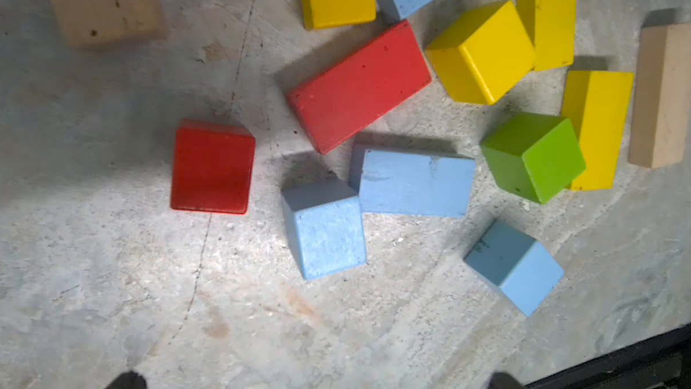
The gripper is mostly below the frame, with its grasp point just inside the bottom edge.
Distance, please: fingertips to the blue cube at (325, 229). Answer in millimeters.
Around 71 millimetres
